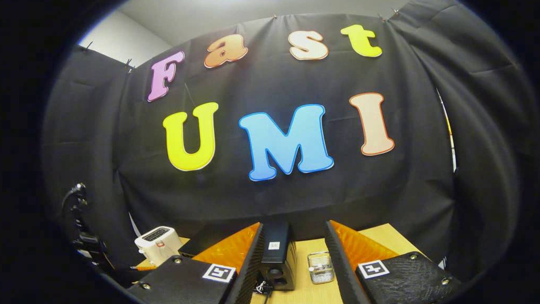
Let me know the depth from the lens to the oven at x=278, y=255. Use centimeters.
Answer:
Around 34.3 cm.
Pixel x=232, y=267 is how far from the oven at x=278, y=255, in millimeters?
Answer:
Around 346 mm.
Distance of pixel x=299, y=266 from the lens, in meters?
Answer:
Around 0.454 m.
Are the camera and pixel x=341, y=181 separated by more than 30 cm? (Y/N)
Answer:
Y.
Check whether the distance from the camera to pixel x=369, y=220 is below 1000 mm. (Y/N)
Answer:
Y.
